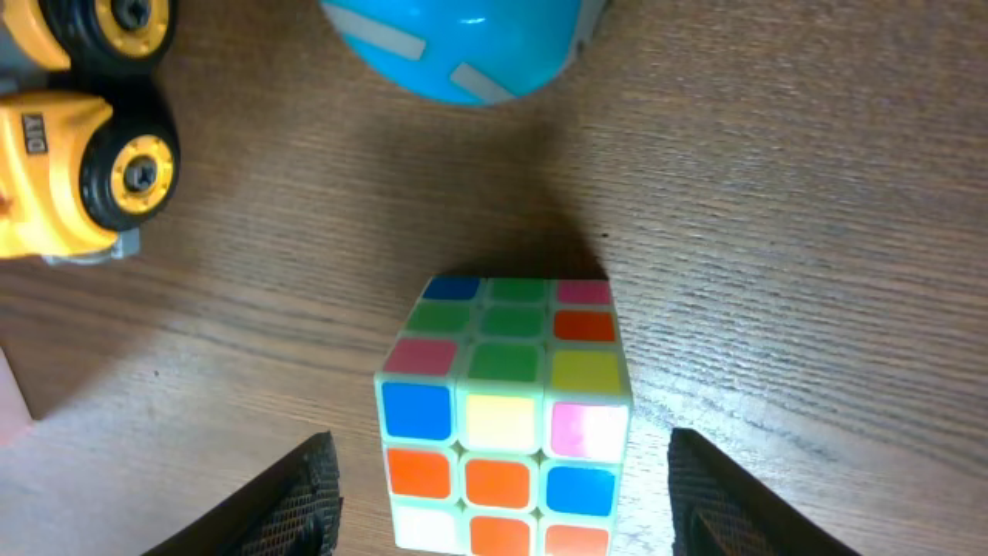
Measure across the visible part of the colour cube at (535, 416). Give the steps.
True size ~ 5.4 cm
Opposite edges: (380, 416), (630, 416)
Apparent size = 630 - 380 = 250 px
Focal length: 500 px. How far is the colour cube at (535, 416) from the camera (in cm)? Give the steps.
Depth = focal length * true size / apparent size = 500 * 5.4 / 250 = 10.8 cm
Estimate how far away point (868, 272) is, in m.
0.14
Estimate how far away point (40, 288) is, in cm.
18.7
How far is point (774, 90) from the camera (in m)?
0.12
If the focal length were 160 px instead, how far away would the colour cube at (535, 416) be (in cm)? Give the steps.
Depth = focal length * true size / apparent size = 160 * 5.4 / 250 = 3.5 cm
